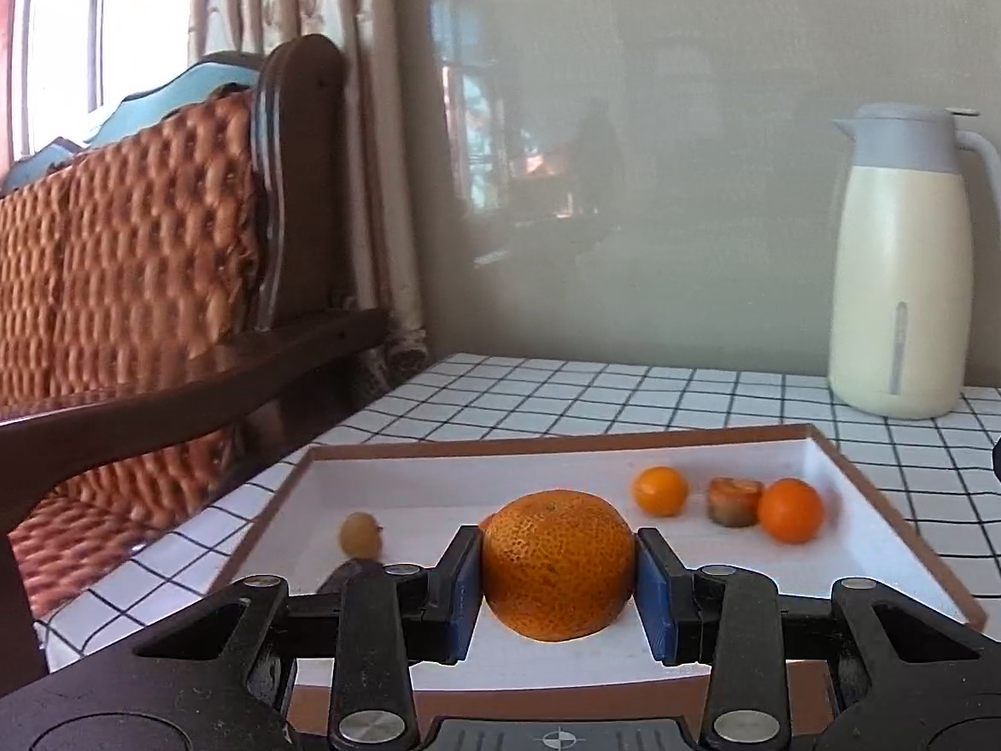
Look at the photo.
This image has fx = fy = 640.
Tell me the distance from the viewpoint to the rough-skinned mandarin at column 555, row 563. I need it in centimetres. around 12.8 centimetres
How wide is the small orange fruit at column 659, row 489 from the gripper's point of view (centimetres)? around 3.6 centimetres
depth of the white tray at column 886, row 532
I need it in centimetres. around 29.1 centimetres
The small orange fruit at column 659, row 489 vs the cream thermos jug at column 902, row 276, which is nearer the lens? the small orange fruit
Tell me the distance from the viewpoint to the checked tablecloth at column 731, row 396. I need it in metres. around 0.583 metres
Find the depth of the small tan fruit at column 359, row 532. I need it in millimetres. around 342 millimetres
